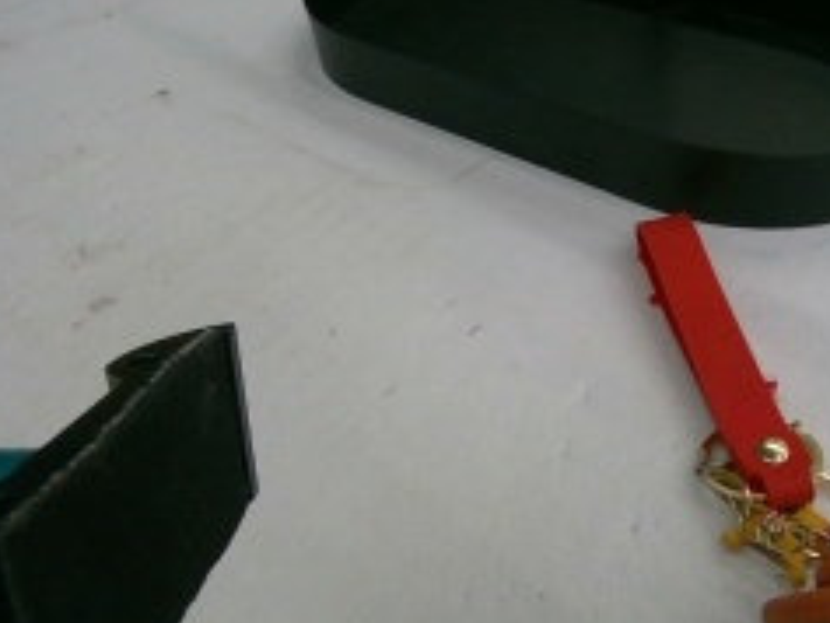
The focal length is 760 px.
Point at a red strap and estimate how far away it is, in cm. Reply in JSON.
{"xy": [754, 425], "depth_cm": 18.8}
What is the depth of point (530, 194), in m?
0.280
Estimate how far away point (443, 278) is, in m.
0.250
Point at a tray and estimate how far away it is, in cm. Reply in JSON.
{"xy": [726, 85], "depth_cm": 32.5}
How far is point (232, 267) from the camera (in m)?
0.260
